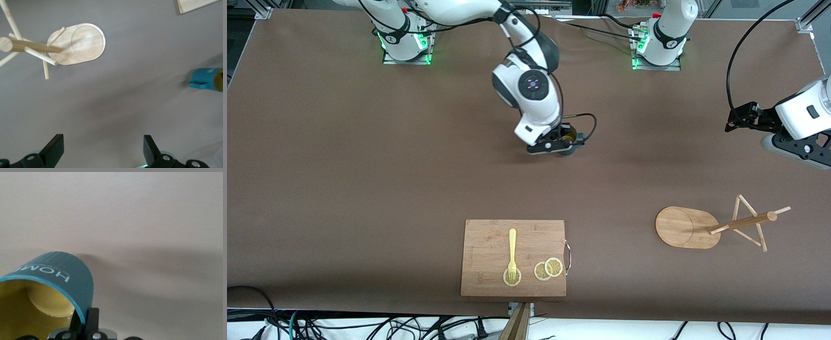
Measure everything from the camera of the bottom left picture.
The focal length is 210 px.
What distance separates the teal ribbed cup at pixel (x=42, y=292) from the camera? In cm, please.
21.8
What distance separates pixel (x=156, y=307) from the camera? In cm, please.
27.2
What distance separates pixel (x=33, y=216) from the camera? In cm, please.
26.6
What distance separates pixel (x=156, y=312) from the camera? In cm, please.
27.3
What distance separates pixel (x=187, y=251) from the camera? In cm, please.
25.0
